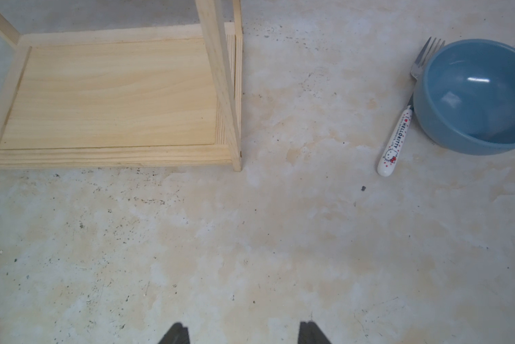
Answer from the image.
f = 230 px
The gripper is lined up with the fork at x=396, y=134 once it moves 164 millimeters to the right and 33 millimeters up.
